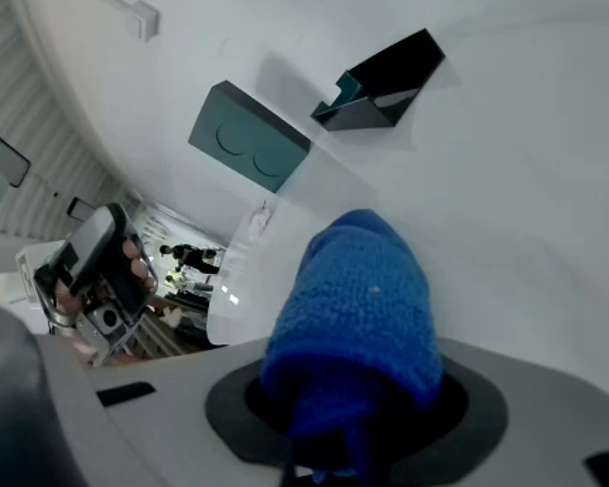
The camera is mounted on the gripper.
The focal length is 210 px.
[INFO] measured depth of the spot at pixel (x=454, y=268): 9.7 cm.
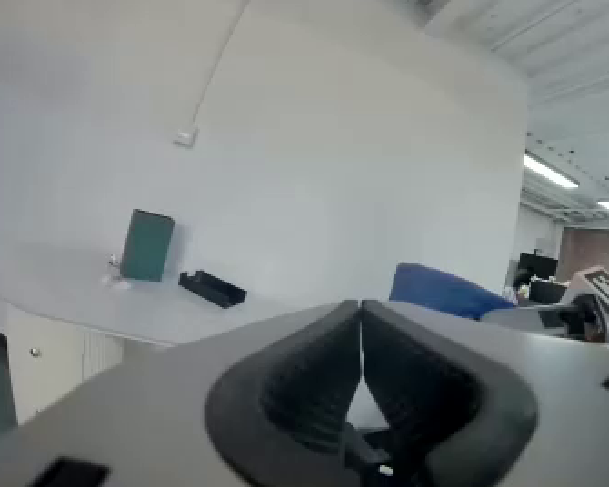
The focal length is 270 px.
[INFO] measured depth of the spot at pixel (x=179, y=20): 99.8 cm.
